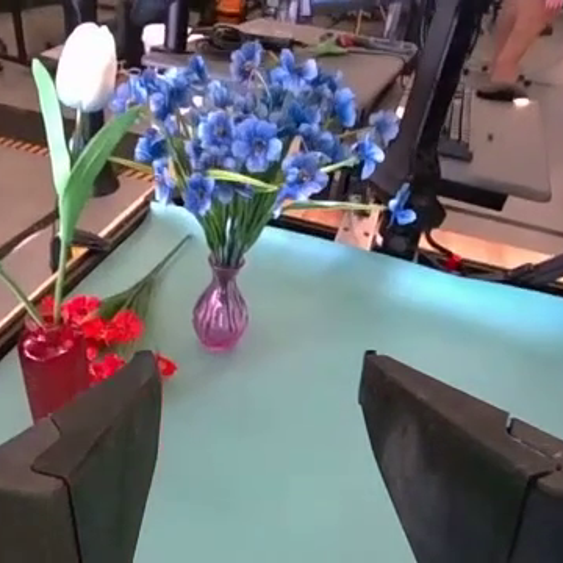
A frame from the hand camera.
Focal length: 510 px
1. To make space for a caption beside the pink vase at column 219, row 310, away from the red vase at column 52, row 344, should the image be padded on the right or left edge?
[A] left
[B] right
[B]
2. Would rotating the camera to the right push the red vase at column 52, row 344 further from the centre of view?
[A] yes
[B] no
[A]
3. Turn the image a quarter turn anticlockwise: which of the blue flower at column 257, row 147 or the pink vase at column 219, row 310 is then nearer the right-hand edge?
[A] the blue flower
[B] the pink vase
[B]
